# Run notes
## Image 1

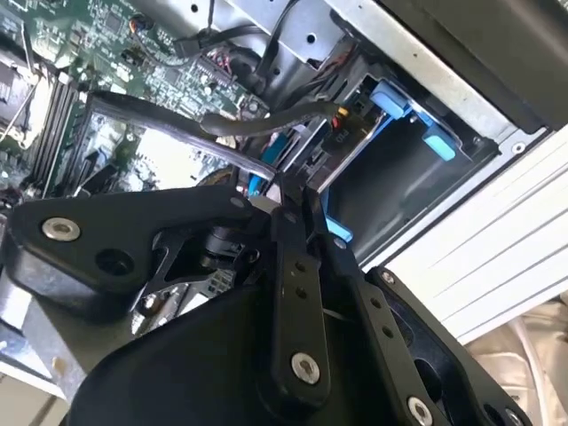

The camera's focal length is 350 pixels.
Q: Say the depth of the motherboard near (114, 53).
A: 0.297 m.
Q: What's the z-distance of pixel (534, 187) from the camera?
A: 0.332 m.
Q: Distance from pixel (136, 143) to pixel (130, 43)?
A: 0.091 m.
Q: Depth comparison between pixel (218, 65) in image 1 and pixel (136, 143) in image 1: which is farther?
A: Pixel (136, 143) in image 1.
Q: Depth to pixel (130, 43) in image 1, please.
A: 0.291 m.
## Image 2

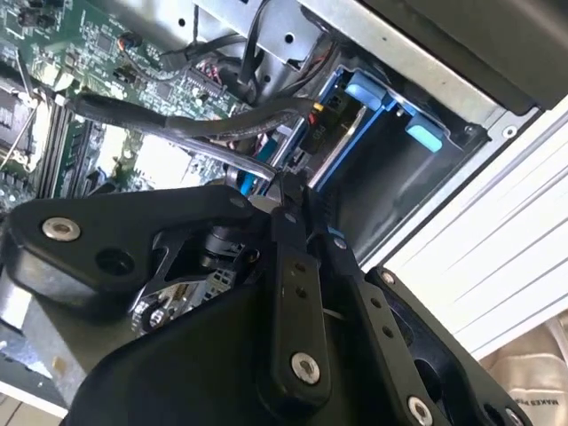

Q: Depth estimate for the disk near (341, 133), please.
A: 0.166 m.
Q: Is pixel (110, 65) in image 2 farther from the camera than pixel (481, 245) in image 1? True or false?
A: False.
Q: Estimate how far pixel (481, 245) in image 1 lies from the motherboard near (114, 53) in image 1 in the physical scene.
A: 0.405 m.
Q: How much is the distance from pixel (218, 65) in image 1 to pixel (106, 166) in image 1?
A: 0.142 m.
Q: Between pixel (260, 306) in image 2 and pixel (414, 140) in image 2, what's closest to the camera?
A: Pixel (260, 306) in image 2.
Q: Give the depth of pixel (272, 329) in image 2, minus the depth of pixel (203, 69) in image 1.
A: -0.222 m.
